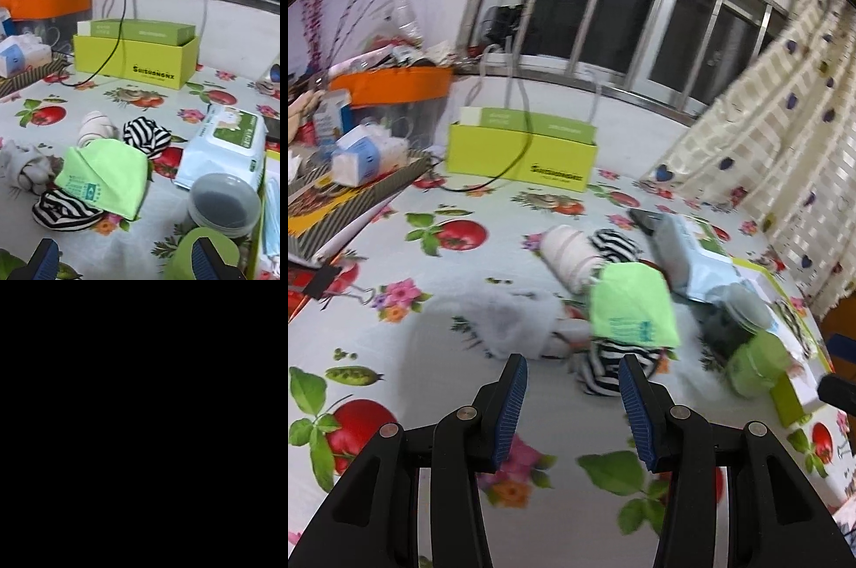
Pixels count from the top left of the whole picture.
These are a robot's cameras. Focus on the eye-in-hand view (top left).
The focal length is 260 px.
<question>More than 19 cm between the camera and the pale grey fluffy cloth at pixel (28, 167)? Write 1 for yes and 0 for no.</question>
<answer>1</answer>
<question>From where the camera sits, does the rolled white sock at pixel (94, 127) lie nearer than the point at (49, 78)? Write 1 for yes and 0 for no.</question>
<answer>1</answer>
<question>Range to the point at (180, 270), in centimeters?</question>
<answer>16.7</answer>
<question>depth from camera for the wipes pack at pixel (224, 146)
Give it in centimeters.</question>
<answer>28.1</answer>
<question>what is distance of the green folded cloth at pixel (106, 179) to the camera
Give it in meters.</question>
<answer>0.273</answer>
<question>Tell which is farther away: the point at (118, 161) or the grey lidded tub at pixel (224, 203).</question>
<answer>point at (118, 161)</answer>
